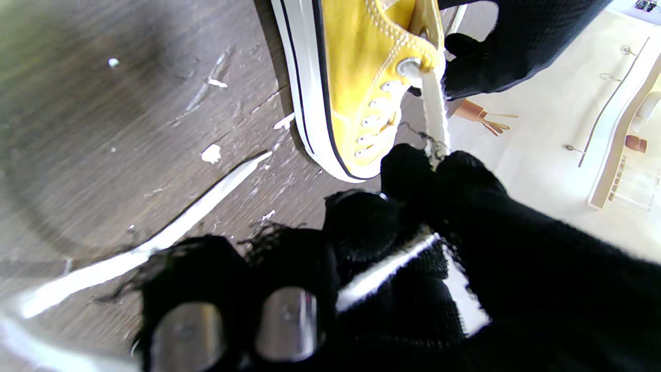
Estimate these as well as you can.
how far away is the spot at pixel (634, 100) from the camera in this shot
65.3 cm
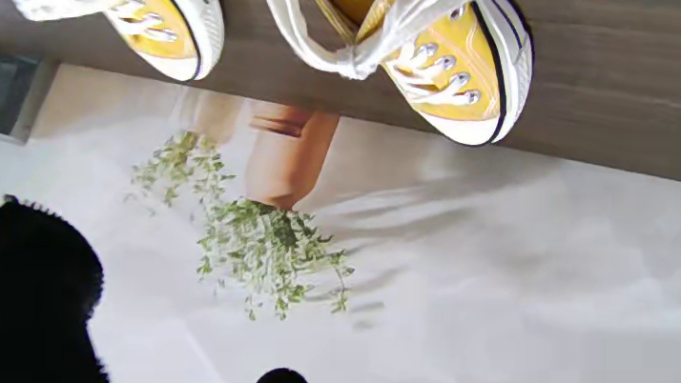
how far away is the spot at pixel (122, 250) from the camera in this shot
56.0 cm
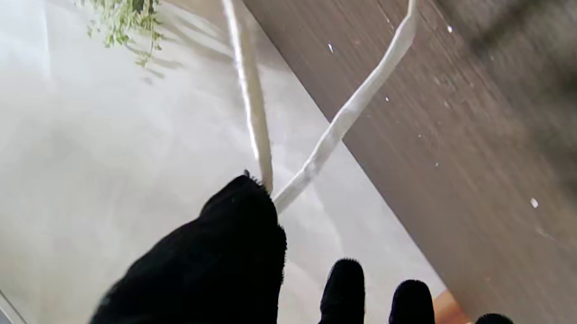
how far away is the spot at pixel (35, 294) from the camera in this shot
50.7 cm
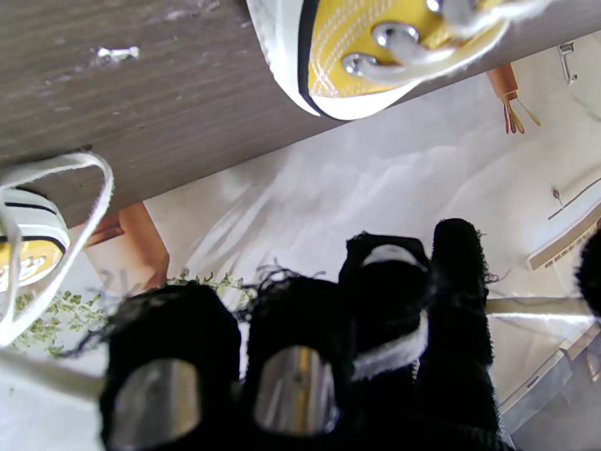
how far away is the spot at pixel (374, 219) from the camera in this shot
56.0 cm
